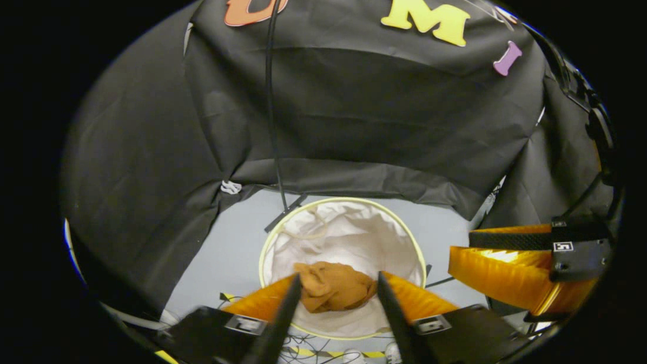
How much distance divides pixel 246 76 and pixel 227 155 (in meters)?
0.49

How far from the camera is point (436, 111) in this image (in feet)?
2.02

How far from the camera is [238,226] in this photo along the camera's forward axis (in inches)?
39.85

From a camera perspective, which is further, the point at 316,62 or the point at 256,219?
the point at 256,219

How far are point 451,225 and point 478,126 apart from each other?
0.82 meters

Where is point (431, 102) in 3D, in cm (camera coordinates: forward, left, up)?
(59.2, -40.7, 36.6)

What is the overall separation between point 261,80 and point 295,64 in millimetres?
158

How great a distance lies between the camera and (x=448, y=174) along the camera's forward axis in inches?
36.36

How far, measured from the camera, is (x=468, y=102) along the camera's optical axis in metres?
0.55

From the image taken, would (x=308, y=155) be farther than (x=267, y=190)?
No

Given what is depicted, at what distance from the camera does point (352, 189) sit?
0.96 metres

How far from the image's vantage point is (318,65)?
543 mm

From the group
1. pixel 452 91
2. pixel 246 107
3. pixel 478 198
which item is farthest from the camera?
pixel 478 198

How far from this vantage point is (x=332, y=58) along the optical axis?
0.52m

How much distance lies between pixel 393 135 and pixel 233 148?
2.559 feet

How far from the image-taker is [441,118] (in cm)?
63.6

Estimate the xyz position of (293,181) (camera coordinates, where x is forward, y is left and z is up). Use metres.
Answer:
(0.989, 0.158, 0.003)

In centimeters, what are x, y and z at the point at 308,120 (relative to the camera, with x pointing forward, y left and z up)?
(72.9, 6.5, 28.4)

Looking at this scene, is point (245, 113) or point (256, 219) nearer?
point (245, 113)

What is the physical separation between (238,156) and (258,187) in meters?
0.29

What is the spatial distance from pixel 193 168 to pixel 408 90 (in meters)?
1.04

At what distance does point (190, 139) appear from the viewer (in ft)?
2.27

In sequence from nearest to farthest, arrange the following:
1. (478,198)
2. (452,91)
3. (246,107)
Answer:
(452,91), (246,107), (478,198)
